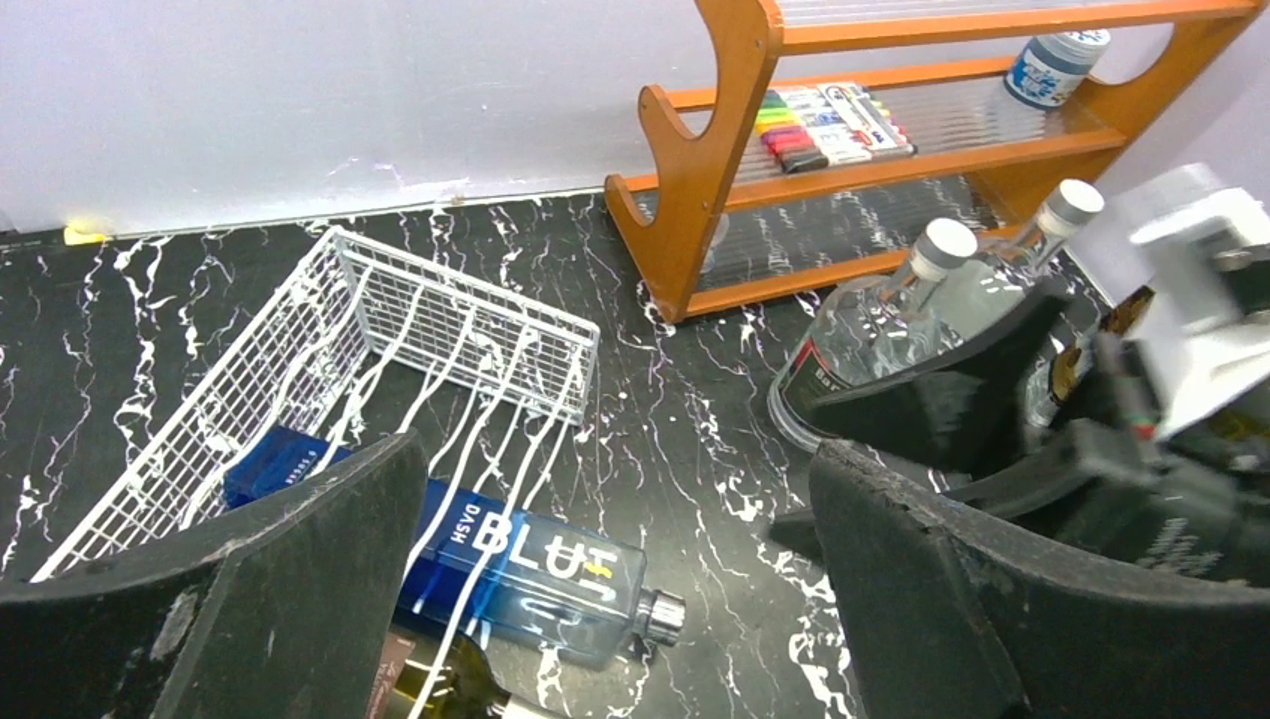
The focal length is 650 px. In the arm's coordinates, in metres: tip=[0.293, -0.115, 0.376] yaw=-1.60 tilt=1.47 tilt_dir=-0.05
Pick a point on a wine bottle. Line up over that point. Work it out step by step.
Wine bottle: at (460, 685)
Where the gripper would land: (533, 678)
Error right in the image ≈ -0.046 m
Error up in the image ≈ -0.013 m
Image right, in the arm's axes = (cos(yaw), sin(yaw)) = (cos(-1.60), sin(-1.60)) = (-0.029, -1.000)
Image up, in the arm's axes = (-sin(yaw), cos(yaw)) = (1.000, -0.029)
Move = error right × image right + error up × image up = -0.046 × (-0.029, -1.000) + (-0.013) × (1.000, -0.029) = (-0.012, 0.046) m
Target = tip + move = (0.293, -0.115) + (-0.012, 0.046) = (0.281, -0.069) m
Distance to move = √((-0.012)² + 0.046²) = 0.048 m
Lined up already (within 0.02 m)? 0.048 ≥ 0.02, so no
